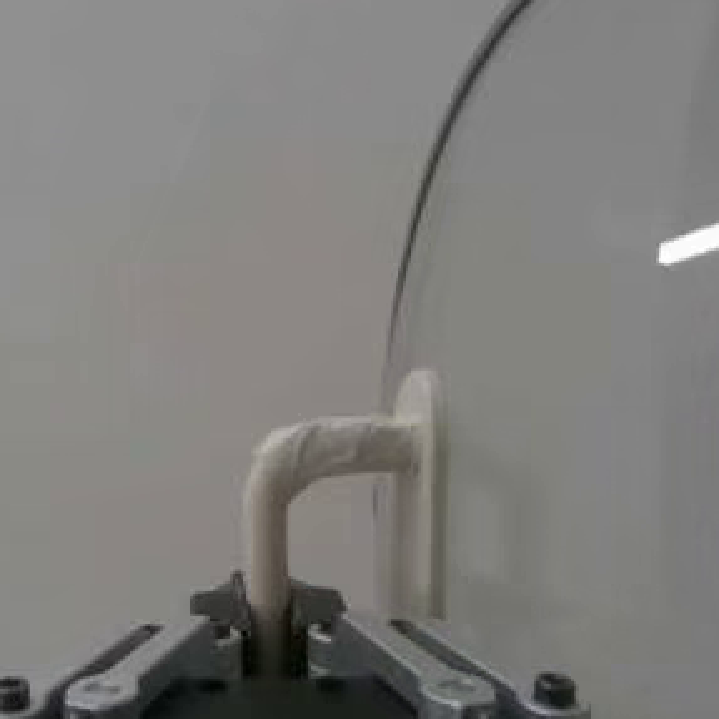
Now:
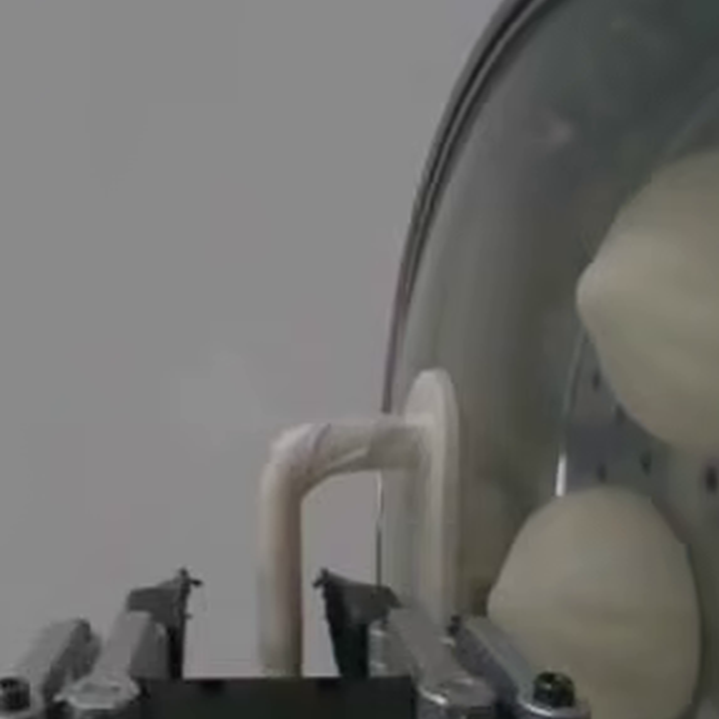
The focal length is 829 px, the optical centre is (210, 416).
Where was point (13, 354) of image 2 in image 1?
[346, 322]
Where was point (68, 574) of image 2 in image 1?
[375, 519]
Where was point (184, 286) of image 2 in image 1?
[504, 280]
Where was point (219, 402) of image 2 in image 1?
[529, 385]
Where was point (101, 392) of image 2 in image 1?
[420, 363]
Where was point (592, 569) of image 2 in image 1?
out of view
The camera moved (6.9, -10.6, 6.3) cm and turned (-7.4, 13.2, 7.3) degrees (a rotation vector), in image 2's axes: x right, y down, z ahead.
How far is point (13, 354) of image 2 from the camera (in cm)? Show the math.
Same point in image 1: (346, 322)
Lens distortion: small
Corrected for the turn = (346, 322) rotated by (7.4, -13.2, -7.3) degrees = (135, 208)
Disparity in y = 208 - 354 = -146 px
Pixels from centre = 208 - 416 = -208 px
Depth = (focal length * move down - pixels from centre * move ahead) / disparity = (829 * (-10.6) - (-208) * 6.3) / (-146) = (-8787.4 - (-1310.4)) / (-146) = -7477 / (-146) = 51.2 cm
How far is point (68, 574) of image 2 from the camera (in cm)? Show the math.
Same point in image 1: (375, 519)
Lens distortion: small
Corrected for the turn = (375, 519) rotated by (7.4, -13.2, -7.3) degrees = (186, 401)
Disparity in y = 401 - 574 = -173 px
Pixels from centre = 401 - 416 = -15 px
Depth = (focal length * move down - pixels from centre * move ahead) / disparity = (829 * (-10.6) - (-15) * 6.3) / (-173) = (-8787.4 - (-94.5)) / (-173) = -8692.9 / (-173) = 50.2 cm
